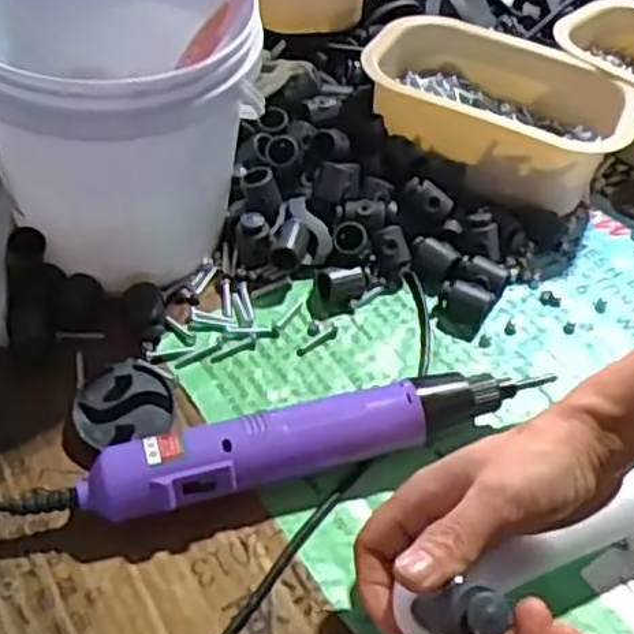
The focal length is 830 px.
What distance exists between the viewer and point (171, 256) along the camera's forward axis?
1.784 ft

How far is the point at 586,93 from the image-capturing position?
66.5cm

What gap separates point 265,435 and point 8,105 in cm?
21.8

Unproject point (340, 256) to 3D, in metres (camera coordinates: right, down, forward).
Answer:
(0.016, -0.041, 0.563)

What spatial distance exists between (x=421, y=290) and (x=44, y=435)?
0.880ft

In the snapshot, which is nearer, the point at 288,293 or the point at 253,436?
the point at 253,436

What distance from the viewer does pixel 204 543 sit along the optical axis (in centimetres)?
44.6

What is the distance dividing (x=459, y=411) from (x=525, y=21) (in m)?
0.425

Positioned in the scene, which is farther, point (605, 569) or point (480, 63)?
point (480, 63)

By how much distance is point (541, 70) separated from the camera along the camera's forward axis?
667 mm

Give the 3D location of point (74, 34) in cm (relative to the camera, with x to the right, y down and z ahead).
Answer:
(-16.6, -19.3, 56.2)

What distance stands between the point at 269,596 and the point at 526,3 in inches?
22.66

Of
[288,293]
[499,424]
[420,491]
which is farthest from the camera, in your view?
[288,293]

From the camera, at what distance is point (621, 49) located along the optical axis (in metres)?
0.731

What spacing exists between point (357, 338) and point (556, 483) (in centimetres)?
22.4

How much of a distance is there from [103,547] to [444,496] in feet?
0.620

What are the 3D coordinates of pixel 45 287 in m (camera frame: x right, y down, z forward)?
(-0.167, -0.018, 0.509)

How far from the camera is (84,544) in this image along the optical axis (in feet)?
1.437

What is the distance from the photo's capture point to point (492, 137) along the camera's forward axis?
60.1 centimetres

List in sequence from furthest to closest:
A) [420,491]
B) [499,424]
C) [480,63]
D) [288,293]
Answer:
[480,63] → [288,293] → [499,424] → [420,491]

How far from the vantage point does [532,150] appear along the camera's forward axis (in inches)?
23.32

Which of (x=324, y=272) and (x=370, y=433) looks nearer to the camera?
(x=370, y=433)

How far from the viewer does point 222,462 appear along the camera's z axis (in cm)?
43.6
